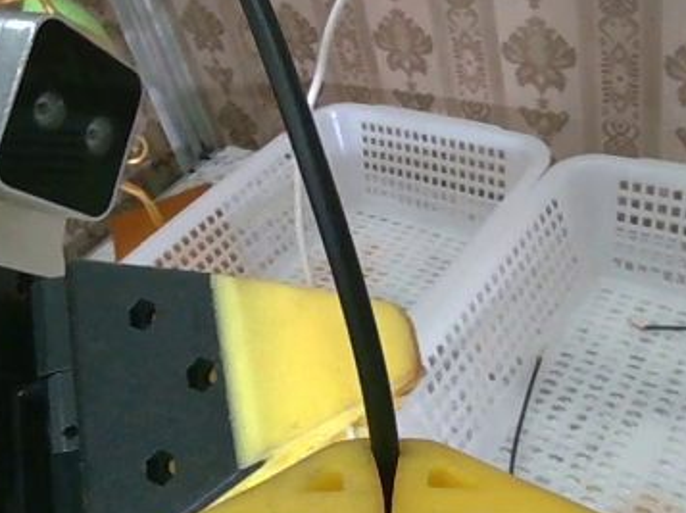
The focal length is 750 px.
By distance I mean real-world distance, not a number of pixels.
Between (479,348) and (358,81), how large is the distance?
1.190 ft

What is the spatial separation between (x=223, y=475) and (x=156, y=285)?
37 millimetres

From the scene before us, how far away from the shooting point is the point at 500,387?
54.8 centimetres

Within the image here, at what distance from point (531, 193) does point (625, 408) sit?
0.561ft

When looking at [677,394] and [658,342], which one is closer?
[677,394]

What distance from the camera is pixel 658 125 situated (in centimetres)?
60.1

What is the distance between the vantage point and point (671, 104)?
58.1 centimetres

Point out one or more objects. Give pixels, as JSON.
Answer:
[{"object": "thin black wire", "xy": [293, 102]}]

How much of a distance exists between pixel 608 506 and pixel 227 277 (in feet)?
1.363

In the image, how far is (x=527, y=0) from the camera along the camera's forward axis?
59.9 centimetres

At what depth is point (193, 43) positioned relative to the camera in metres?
0.901

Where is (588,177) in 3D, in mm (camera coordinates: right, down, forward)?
(195, -63, 585)

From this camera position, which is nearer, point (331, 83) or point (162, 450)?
point (162, 450)

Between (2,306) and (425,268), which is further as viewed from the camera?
(425,268)

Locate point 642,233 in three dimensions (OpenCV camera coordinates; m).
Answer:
(0.239, -0.018, 0.586)

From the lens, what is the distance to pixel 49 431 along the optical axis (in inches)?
5.96

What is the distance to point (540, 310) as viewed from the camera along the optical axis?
0.578 meters

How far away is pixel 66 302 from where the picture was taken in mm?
154
